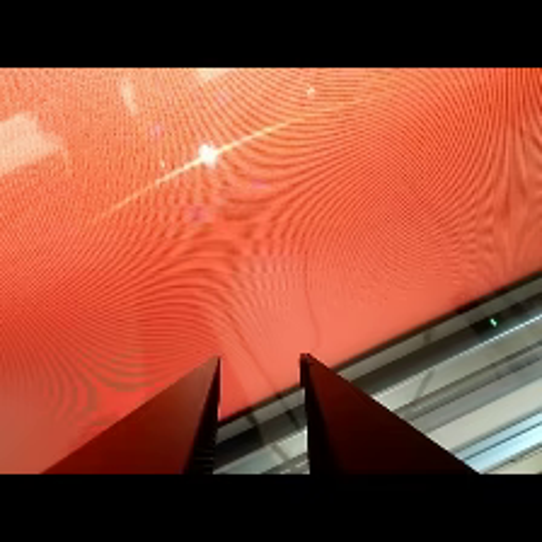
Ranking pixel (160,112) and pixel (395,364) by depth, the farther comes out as pixel (395,364).
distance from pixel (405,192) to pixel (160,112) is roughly 11.0 centimetres
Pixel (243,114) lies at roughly 19.5 centimetres from the camera.
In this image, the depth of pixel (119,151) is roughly 19.0 centimetres.
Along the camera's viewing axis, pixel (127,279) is 22.9 centimetres out.
